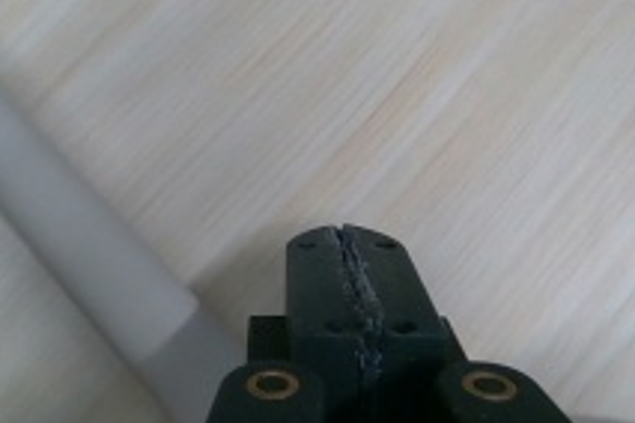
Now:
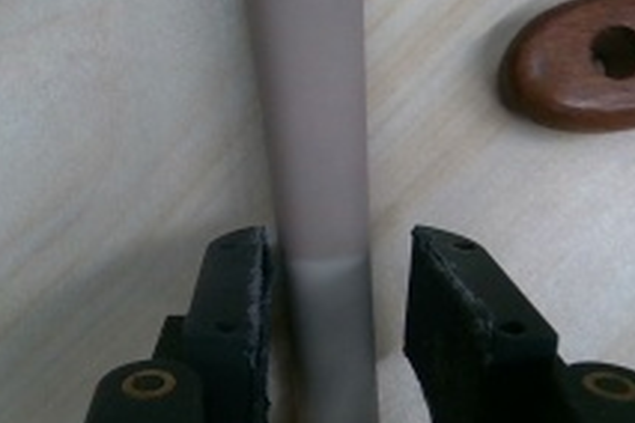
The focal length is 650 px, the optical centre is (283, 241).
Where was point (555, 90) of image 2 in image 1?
out of view
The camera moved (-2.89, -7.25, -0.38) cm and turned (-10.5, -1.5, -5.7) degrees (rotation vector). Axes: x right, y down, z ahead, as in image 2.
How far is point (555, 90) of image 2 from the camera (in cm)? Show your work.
Match in image 1: out of view, so can't triangulate
Depth by eye ≈ 10.8 cm
